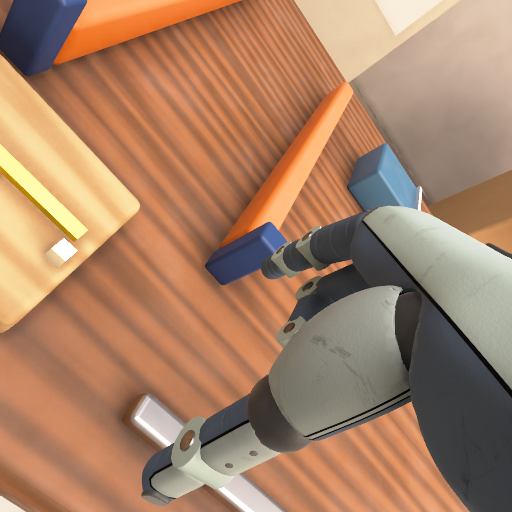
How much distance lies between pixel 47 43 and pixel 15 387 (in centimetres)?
18.1

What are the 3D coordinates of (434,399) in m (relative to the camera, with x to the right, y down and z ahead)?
(0.030, 0.024, 0.065)

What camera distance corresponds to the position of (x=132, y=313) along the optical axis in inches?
8.93

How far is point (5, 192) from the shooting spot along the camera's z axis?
0.175 metres

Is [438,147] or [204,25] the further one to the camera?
[438,147]

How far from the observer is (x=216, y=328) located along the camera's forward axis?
26.8 centimetres

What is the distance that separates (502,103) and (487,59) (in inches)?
13.24

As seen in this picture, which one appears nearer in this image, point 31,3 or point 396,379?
point 396,379

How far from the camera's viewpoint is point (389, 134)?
3.185 m

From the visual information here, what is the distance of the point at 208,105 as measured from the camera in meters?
0.353

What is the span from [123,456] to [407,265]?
17.9 cm

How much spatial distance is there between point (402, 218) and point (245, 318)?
0.204 m

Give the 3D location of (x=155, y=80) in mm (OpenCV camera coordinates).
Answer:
(-81, -142, 313)

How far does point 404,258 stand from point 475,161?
3.531 metres

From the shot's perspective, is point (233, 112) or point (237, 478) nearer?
point (237, 478)

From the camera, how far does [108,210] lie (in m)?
0.210

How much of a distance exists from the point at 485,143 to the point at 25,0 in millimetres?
3437

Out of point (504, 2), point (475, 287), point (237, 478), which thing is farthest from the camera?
point (504, 2)

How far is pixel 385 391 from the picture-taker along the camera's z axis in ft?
0.250

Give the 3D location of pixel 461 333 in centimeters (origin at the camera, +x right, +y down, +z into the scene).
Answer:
(3.4, 1.3, 6.3)

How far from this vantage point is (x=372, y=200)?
50.2cm

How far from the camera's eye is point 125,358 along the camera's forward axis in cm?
21.4

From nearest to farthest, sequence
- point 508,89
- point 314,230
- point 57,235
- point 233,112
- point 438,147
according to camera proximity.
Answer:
point 314,230 → point 57,235 → point 233,112 → point 508,89 → point 438,147
